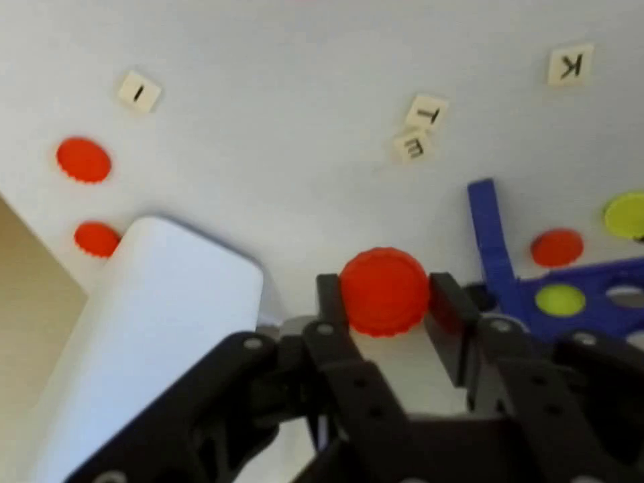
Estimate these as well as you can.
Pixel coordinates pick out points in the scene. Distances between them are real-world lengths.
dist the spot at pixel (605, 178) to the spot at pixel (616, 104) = 5.0 centimetres
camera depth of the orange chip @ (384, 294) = 16.1 centimetres
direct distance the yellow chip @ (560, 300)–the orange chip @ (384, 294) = 17.2 centimetres
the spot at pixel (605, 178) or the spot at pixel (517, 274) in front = The spot at pixel (605, 178)
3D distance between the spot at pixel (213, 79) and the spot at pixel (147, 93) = 4.0 centimetres
